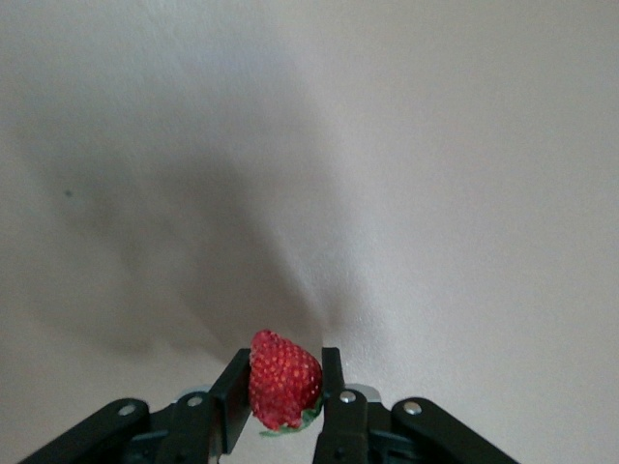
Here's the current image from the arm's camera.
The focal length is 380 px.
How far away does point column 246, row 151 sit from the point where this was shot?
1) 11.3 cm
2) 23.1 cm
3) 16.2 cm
3)
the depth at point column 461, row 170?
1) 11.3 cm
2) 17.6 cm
2)
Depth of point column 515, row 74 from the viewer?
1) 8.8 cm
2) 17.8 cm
2)
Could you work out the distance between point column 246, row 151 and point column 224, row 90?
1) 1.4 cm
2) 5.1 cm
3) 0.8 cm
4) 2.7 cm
4)
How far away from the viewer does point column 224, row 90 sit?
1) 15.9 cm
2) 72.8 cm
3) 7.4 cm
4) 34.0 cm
1)
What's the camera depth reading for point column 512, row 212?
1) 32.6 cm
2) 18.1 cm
2)
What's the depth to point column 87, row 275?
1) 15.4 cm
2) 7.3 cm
1)
